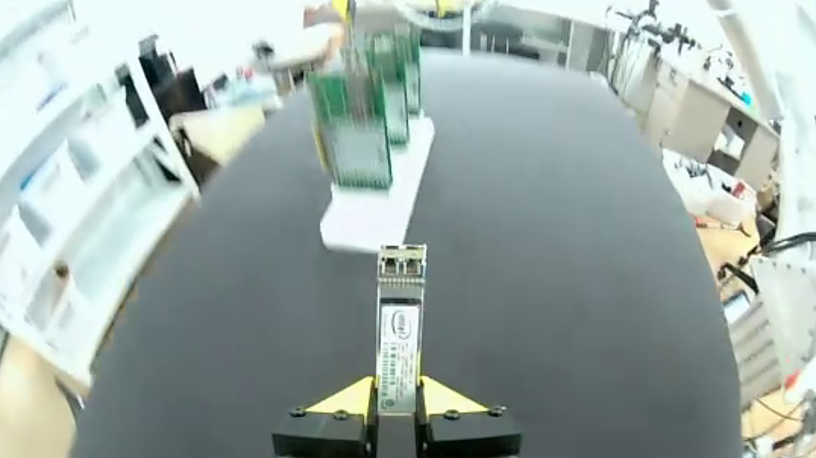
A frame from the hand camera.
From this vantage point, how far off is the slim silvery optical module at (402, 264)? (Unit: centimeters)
9.8 cm
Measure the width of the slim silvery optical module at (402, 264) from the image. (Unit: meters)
0.014 m
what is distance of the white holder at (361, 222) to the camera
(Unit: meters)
0.315 m
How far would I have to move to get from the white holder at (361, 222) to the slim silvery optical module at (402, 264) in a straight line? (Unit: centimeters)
22.4 cm
